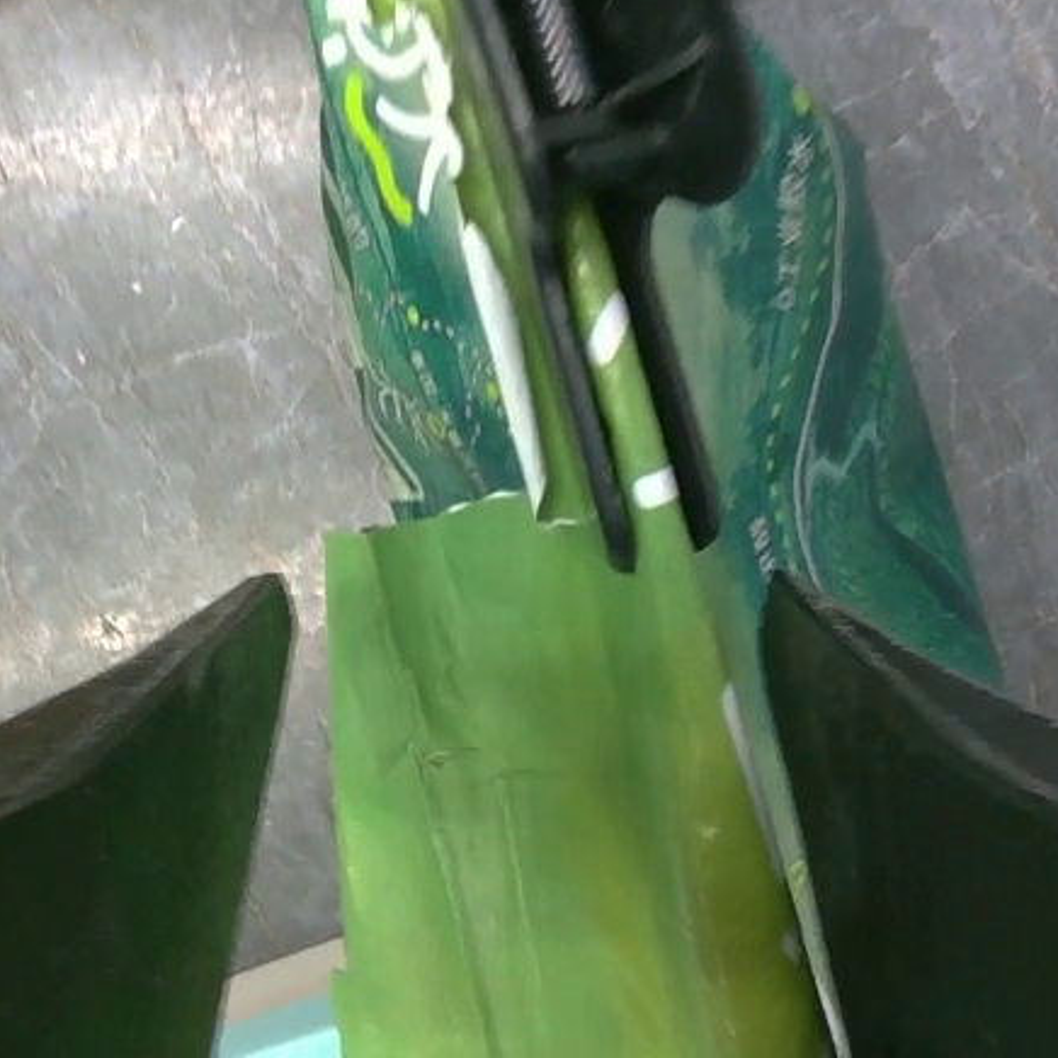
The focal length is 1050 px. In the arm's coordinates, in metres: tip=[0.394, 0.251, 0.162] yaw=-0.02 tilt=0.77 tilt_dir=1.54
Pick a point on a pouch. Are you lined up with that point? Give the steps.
Pouch: at (532, 816)
Going straight down, the gripper lands at: (522, 601)
Error right in the picture ≈ 0.002 m
Error up in the picture ≈ -0.032 m
Picture right, in the arm's axes = (cos(yaw), sin(yaw)) = (cos(-0.02), sin(-0.02)) = (1.000, -0.020)
Picture up, in the arm's axes = (-sin(yaw), cos(yaw)) = (0.020, 1.000)
Move = error right · picture right + error up · picture up = 0.002 · (1.000, -0.020) + (-0.032) · (0.020, 1.000) = (0.001, -0.032) m
Target = tip + move = (0.394, 0.251) + (0.001, -0.032) = (0.395, 0.219) m
Distance to move = √(0.001² + (-0.032)²) = 0.032 m
Lined up (within 0.02 m)? 0.032 ≥ 0.02, so no
